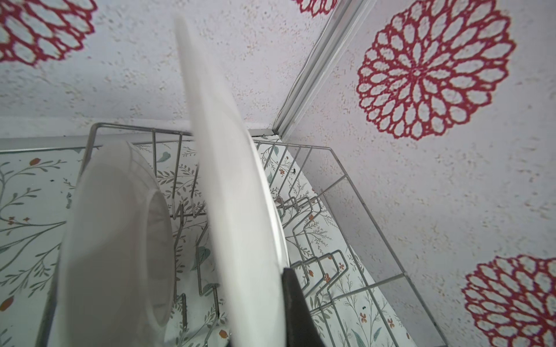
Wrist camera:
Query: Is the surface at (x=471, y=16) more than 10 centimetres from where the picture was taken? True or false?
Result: true
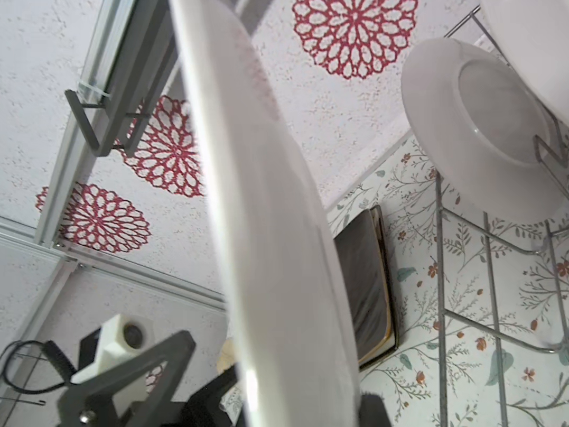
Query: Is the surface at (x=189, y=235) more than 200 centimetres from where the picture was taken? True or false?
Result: false
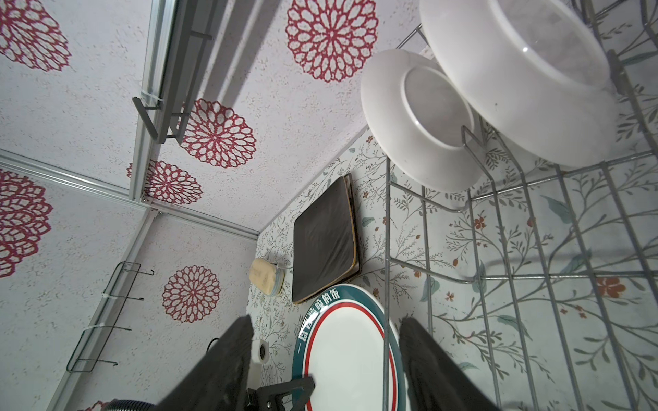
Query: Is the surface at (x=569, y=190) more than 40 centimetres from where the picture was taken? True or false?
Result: false
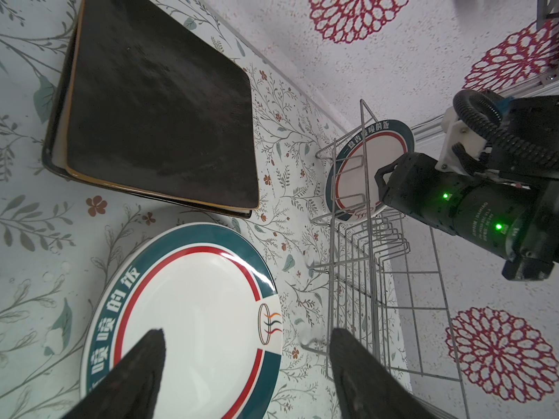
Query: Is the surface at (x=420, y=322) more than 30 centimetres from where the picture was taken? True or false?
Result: true
